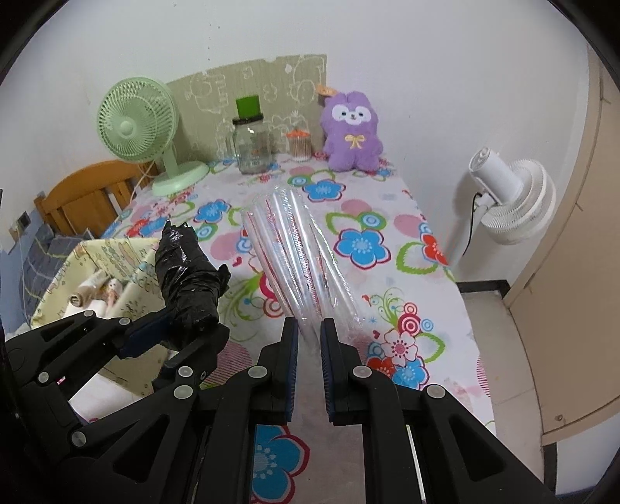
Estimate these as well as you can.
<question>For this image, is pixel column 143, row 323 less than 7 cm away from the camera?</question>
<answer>no</answer>
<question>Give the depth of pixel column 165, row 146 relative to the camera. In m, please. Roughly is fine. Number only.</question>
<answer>0.42</answer>
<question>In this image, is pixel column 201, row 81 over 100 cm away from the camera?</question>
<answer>no</answer>
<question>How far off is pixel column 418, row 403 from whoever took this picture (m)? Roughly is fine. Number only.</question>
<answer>0.07</answer>
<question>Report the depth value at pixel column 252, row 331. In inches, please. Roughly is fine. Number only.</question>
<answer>10</answer>
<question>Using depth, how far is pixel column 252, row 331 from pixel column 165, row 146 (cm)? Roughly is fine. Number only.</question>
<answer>46</answer>
